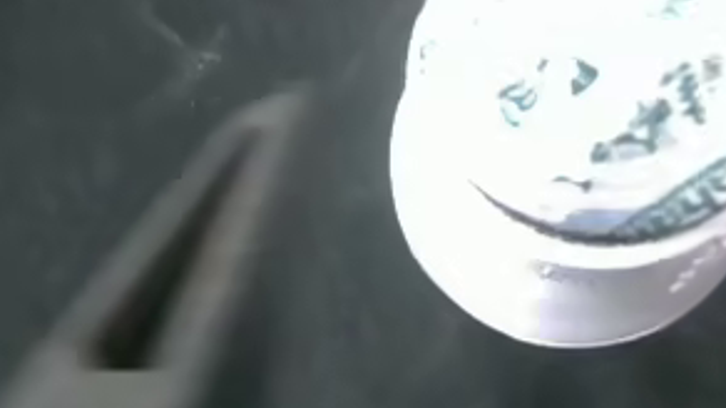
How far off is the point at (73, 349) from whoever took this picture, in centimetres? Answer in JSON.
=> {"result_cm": 8.7}
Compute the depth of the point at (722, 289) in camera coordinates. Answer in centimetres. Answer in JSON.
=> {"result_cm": 18.8}
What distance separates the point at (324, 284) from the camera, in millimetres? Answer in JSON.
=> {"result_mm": 206}
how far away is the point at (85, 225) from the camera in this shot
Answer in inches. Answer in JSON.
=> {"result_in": 8.7}
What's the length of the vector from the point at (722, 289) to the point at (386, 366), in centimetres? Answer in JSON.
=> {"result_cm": 8.4}
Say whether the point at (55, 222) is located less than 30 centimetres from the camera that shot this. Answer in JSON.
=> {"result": true}
